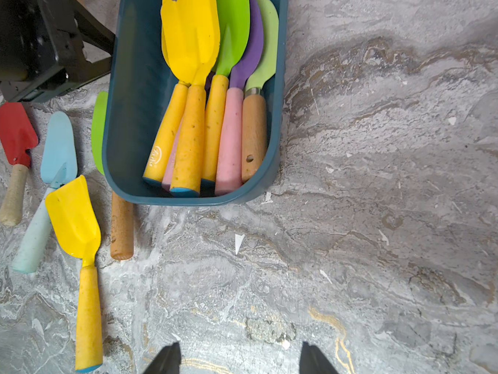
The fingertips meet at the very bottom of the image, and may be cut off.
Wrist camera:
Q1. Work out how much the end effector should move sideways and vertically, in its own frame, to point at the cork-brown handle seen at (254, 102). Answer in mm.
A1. The sideways and vertical offset from the gripper's axis to the cork-brown handle seen at (254, 102) is 9 mm right and 75 mm up.

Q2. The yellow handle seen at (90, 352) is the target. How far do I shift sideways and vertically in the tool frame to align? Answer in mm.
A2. The in-plane displacement from the gripper axis to the yellow handle seen at (90, 352) amounts to 158 mm left and 143 mm down.

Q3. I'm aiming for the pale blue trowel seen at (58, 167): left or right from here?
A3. Aligning the TCP with the pale blue trowel seen at (58, 167) requires a shift to the left.

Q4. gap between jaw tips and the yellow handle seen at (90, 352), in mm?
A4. From the fingertips, the distance to the yellow handle seen at (90, 352) comes to 239 mm.

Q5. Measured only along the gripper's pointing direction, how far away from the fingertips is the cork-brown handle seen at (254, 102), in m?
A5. Along the tool axis, the cork-brown handle seen at (254, 102) sits beyond the tool tip by 0.168 m.

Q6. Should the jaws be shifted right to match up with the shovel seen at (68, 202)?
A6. No

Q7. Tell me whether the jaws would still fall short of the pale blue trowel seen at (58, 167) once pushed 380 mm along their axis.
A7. No

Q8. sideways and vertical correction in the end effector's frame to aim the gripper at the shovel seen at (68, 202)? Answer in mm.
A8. To line the gripper up with the shovel seen at (68, 202) in its own frame, it should move 213 mm left and 32 mm down.

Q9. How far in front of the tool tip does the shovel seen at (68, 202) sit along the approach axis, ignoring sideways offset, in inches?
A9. To be level with the shovel seen at (68, 202), the gripper must still advance 8.3 in.

